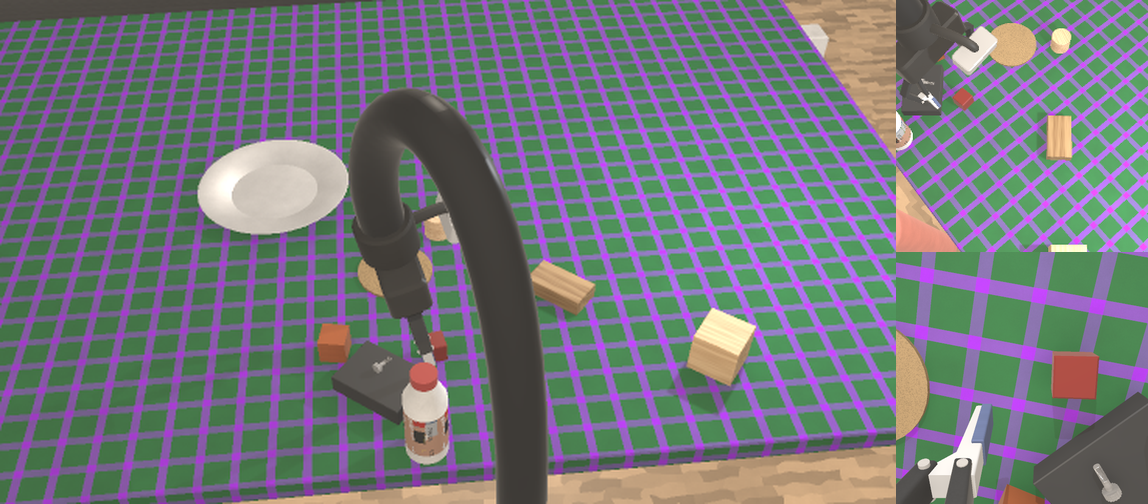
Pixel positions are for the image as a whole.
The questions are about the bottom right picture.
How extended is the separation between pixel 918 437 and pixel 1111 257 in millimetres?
197

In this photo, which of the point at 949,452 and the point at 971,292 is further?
the point at 949,452

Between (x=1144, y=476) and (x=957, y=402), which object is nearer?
(x=1144, y=476)

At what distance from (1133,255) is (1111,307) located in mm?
35

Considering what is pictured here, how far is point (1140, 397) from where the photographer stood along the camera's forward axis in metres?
0.18

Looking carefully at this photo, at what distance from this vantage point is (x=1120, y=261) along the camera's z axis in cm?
17.3

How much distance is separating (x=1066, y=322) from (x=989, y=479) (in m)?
0.14

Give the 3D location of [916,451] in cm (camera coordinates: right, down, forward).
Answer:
(-8.8, 6.1, 21.4)

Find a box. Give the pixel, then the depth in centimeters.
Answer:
[1119, 459], 17.6 centimeters

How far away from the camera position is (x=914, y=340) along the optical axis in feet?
0.64

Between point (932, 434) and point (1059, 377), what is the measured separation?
0.382 feet

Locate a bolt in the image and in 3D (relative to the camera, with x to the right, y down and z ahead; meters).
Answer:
[1108, 487], at (0.057, 0.073, 0.172)

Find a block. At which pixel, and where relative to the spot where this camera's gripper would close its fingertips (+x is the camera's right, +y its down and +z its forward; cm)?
(1074, 374), offset (0.4, -2.3, 1.2)

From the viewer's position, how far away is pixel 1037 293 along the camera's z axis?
18.1cm

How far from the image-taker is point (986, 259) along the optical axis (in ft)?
0.59

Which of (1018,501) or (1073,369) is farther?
(1018,501)

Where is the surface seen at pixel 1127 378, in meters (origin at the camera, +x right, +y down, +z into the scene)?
(0.076, 0.001, 0.189)

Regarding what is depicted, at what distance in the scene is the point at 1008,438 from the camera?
0.675 ft

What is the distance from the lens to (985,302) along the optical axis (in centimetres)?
18.5

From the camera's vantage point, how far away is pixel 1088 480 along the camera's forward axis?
181 millimetres
